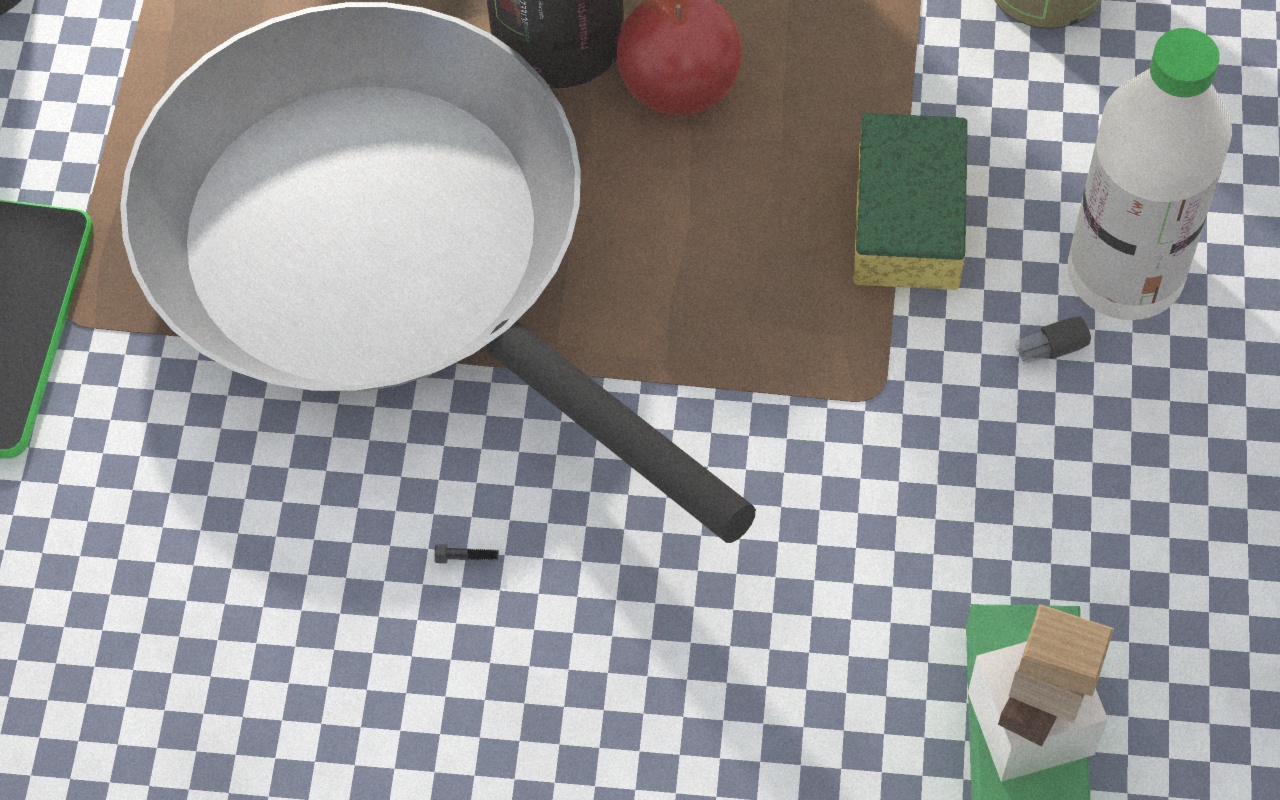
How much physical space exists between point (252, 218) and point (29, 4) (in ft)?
0.667

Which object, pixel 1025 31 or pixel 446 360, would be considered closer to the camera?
pixel 446 360

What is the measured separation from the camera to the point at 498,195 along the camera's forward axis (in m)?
1.354

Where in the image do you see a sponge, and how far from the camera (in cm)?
[911, 201], 130.7 cm

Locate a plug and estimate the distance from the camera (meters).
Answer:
(1054, 340), 1.293 meters

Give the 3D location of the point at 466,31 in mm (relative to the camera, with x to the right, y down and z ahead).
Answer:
(-94, -199, 1358)

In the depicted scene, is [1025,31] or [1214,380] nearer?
[1214,380]

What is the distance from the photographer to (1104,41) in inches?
55.02

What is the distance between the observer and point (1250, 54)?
1.391 m

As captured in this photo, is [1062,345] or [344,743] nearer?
[344,743]

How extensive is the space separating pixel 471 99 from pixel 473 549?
0.267 metres

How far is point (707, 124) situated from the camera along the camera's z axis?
4.519ft

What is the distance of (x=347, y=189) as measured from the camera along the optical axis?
1359 mm

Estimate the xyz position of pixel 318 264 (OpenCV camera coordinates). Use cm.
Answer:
(-17.1, -7.2, 133.7)

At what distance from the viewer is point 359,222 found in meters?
1.349

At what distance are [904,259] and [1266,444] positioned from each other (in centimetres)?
20.6

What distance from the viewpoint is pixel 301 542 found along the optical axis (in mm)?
1266

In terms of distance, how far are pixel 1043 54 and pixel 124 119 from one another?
0.509m

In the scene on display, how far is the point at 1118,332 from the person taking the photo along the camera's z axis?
4.300ft
